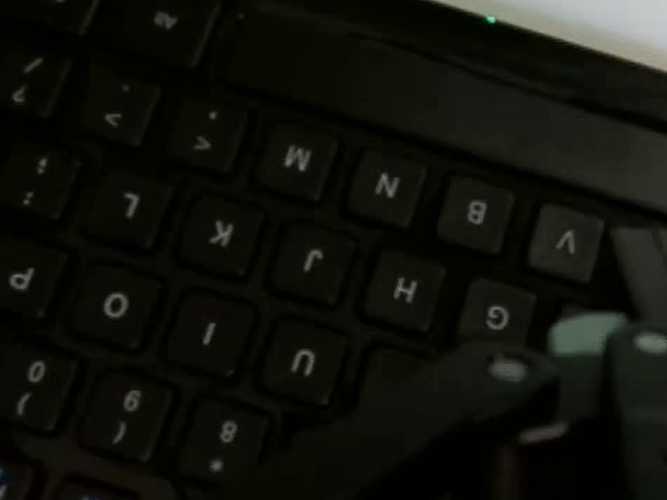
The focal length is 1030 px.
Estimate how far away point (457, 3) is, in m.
0.23
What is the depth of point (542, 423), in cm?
12.0
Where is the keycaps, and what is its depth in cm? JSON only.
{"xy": [218, 236], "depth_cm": 20.4}
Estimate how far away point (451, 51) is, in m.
0.22
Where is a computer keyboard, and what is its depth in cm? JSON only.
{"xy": [308, 267], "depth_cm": 20.4}
